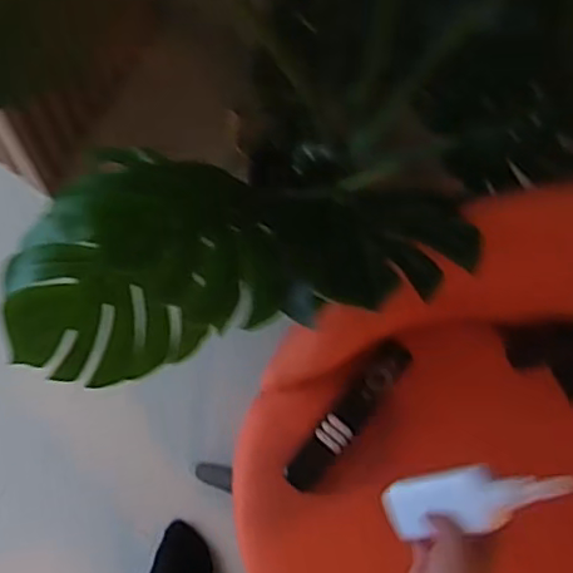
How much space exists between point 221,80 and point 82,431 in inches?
24.12

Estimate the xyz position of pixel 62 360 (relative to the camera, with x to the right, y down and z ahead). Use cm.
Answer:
(-21.1, 7.0, 67.7)

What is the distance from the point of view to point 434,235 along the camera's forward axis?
1.989 ft

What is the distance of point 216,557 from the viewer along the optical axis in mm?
1204

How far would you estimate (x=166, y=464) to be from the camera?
1215 mm

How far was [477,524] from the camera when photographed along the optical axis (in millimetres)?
664

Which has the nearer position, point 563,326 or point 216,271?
point 216,271

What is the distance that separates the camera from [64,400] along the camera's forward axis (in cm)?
120.1

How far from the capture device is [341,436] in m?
0.837

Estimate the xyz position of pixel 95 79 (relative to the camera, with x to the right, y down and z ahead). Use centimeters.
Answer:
(-31.3, -33.5, 121.6)

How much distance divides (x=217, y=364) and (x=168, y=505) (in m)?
0.252

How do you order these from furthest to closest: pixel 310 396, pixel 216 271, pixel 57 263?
pixel 310 396, pixel 57 263, pixel 216 271

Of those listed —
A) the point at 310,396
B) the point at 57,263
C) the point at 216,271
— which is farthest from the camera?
the point at 310,396

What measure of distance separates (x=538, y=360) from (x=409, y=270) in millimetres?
384

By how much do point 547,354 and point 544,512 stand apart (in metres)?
0.227

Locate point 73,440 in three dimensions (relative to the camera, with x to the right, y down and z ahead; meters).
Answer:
(-0.359, 0.260, 1.202)

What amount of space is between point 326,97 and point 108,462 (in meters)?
0.695

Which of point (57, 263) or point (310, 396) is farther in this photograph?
point (310, 396)

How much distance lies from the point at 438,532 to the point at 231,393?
598 mm

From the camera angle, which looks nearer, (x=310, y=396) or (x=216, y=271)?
(x=216, y=271)

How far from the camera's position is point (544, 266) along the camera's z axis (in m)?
0.890

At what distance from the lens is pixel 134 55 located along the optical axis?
1270 millimetres

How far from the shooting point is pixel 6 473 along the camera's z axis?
1.185 meters
